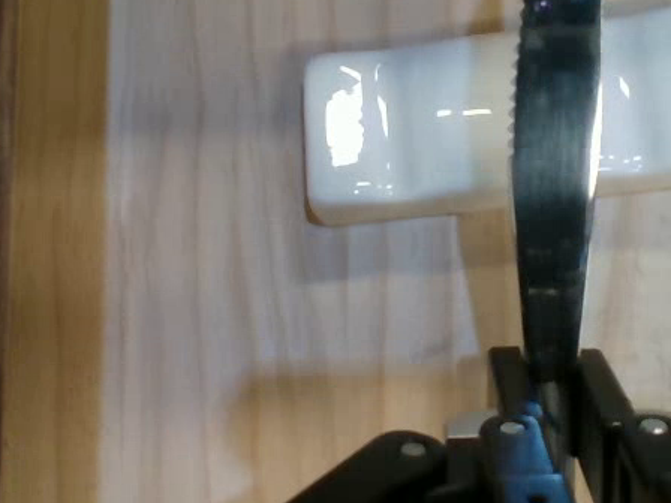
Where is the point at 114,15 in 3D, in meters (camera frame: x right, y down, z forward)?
(-0.068, -0.073, 0.287)

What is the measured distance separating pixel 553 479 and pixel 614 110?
0.145m

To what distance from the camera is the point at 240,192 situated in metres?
0.274

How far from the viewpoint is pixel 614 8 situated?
0.261m

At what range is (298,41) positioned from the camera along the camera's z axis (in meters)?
0.276

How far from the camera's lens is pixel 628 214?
25.4cm

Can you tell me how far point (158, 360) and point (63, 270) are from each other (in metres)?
0.040

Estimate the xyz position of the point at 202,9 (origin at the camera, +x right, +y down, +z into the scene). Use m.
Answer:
(-0.041, -0.075, 0.282)

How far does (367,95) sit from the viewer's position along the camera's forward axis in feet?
0.814

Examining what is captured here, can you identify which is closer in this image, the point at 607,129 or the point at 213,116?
the point at 607,129

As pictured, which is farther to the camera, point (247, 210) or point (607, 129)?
point (247, 210)

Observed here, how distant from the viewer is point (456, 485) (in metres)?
0.133

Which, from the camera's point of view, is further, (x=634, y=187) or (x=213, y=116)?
(x=213, y=116)

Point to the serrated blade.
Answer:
(557, 183)

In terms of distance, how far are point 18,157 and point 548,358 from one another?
0.618ft

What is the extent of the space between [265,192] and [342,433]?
7.5 cm

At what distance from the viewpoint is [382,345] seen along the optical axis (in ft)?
0.859

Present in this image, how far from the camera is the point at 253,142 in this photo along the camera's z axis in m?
0.275
